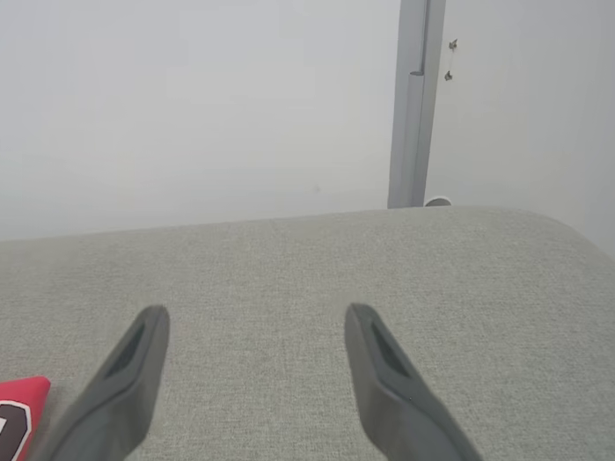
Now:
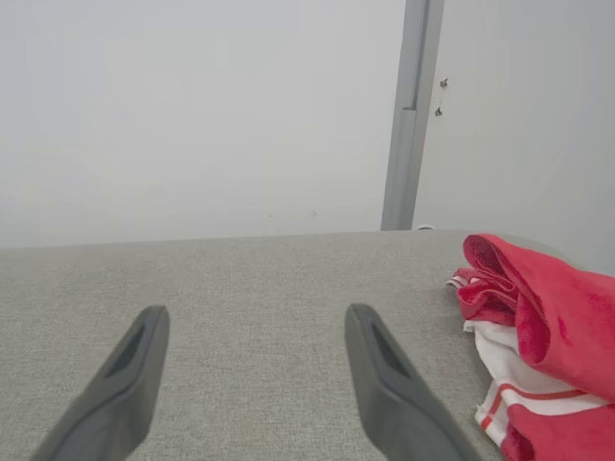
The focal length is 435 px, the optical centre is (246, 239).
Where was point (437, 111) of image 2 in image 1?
[447, 75]
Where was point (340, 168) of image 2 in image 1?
[342, 141]
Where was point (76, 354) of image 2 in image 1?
[57, 352]
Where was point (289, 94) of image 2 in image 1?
[283, 68]
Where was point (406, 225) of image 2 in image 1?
[417, 196]
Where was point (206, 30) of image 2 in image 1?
[192, 7]
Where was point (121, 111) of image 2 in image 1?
[115, 96]
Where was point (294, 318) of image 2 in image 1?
[268, 312]
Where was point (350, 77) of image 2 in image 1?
[347, 46]
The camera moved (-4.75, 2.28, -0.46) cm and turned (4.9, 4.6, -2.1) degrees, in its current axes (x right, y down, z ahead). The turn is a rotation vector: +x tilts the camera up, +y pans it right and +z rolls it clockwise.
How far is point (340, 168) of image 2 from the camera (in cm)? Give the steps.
In image 1: (342, 141)
Lens distortion: small
Without the rotation = (342, 141) rotated by (-4.9, -4.6, 2.1) degrees = (308, 183)
Disparity in x = 308 - 340 = -32 px
Pixels from centre = 308 - 246 = 62 px
Depth = (focal length * move right - pixels from centre * move ahead) / disparity = (435 * (-4.75) - 62 * (-0.46)) / (-32) = (-2066.25 - (-28.52)) / (-32) = -2037.73 / (-32) = 63.7 cm
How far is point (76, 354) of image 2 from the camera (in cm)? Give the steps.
In image 1: (57, 352)
Lens distortion: small
Without the rotation = (57, 352) rotated by (-4.9, -4.6, 2.1) degrees = (3, 390)
Disparity in x = 3 - 76 = -73 px
Pixels from centre = 3 - 246 = -243 px
Depth = (focal length * move right - pixels from centre * move ahead) / disparity = (435 * (-4.75) - (-243) * (-0.46)) / (-73) = (-2066.25 - 111.78) / (-73) = -2178.03 / (-73) = 29.8 cm
